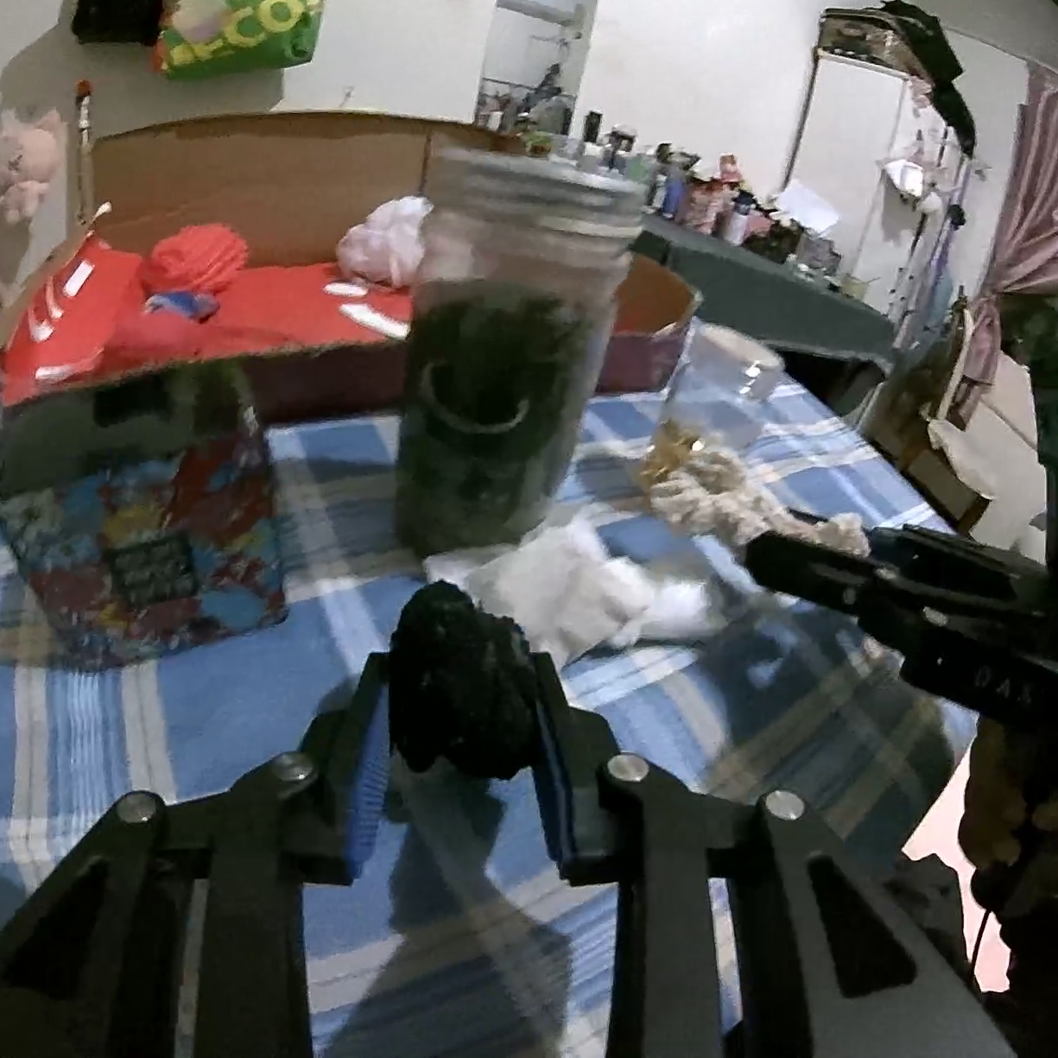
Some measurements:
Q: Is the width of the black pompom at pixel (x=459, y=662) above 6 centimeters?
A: no
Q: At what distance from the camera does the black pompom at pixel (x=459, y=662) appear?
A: ~10.1 centimeters
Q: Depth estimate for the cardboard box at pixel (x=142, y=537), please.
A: ~10.8 centimeters
